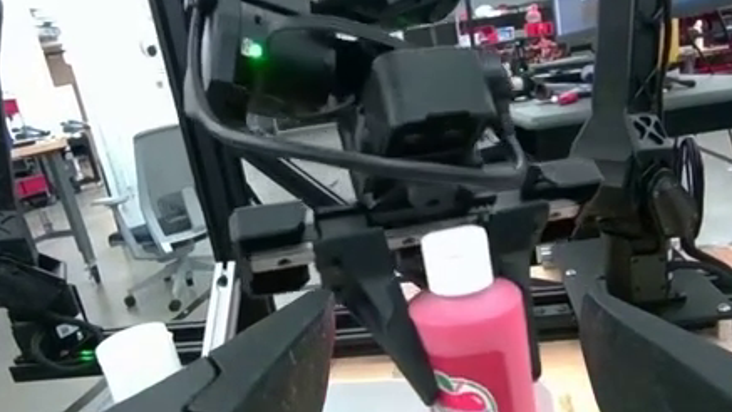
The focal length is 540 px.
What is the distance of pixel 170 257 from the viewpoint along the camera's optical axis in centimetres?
313.7

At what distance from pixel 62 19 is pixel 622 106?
405.6 centimetres

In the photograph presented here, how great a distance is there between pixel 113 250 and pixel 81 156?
1099mm

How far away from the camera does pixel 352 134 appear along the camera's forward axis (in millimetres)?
283

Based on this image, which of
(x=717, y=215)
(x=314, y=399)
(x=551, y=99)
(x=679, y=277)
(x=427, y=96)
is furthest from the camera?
(x=717, y=215)

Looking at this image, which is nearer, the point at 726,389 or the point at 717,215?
the point at 726,389

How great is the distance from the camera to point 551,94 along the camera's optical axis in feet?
3.31

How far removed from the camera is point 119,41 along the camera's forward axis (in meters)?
3.85

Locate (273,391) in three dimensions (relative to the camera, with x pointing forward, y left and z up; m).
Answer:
(0.074, 0.012, -0.025)

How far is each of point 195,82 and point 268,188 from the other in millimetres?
260

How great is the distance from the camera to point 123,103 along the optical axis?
3.86 metres

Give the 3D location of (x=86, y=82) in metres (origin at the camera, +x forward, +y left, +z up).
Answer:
(3.737, 1.832, 0.808)

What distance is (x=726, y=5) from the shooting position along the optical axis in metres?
0.68

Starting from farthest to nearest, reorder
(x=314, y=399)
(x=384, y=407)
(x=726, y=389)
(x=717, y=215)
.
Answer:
(x=717, y=215), (x=384, y=407), (x=314, y=399), (x=726, y=389)

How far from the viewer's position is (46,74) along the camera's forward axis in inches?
172.89

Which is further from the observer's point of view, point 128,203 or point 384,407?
point 128,203

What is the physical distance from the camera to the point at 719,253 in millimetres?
565

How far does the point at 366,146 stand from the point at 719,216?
335.4cm

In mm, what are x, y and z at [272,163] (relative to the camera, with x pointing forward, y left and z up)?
(482, 80, 37)

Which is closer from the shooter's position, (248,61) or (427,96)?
(427,96)

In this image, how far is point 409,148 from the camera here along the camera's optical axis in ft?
0.77

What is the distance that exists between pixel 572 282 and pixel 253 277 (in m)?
0.37

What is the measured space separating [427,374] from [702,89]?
0.85 m
